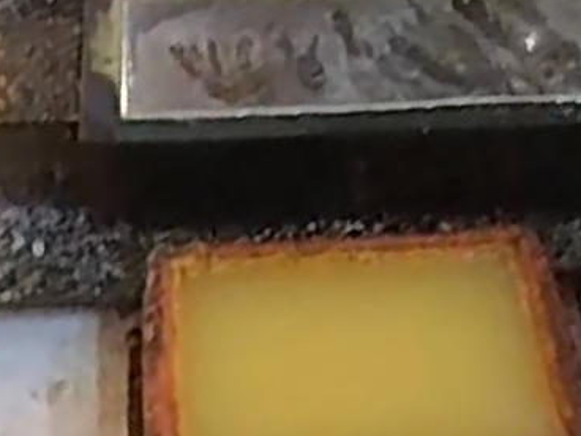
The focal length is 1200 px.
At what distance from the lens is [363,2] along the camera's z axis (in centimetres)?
70.1

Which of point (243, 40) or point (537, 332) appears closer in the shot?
point (537, 332)

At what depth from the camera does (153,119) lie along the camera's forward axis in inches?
24.92

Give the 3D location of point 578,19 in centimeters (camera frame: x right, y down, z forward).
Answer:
(16.7, -11.5, 69.0)

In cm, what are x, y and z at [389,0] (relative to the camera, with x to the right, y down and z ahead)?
(5.8, -12.7, 70.3)

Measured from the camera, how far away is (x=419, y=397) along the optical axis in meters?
0.590

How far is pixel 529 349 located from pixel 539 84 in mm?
163

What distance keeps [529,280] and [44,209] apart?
0.931 feet

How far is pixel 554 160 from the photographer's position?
663 mm

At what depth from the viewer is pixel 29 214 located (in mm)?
700

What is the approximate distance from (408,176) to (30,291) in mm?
215

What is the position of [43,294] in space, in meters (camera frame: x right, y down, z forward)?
(-0.133, 0.041, 0.657)

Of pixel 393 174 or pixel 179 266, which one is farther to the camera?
pixel 393 174

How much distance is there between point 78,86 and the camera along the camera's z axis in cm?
66.1

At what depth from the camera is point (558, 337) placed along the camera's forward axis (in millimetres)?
572

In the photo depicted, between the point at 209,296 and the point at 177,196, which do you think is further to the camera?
the point at 177,196

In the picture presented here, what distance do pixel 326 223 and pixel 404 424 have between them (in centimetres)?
15.0

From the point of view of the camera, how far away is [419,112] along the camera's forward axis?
0.650 m

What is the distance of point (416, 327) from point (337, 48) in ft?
0.567

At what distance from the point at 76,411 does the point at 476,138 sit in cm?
25.3

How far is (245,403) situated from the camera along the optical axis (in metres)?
0.597
